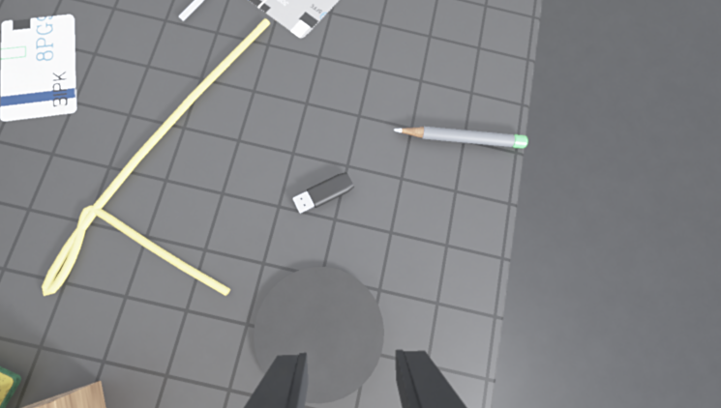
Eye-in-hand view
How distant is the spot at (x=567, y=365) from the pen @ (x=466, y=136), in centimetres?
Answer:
roughly 91.3 cm
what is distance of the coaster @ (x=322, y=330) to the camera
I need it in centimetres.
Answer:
It's about 27.2 cm away.
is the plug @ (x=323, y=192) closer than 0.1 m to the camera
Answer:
Nope.
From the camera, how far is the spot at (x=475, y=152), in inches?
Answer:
Approximately 12.4 in.
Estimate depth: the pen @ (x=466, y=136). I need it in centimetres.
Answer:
30.7 cm.
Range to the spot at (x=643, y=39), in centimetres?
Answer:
120.3 cm.
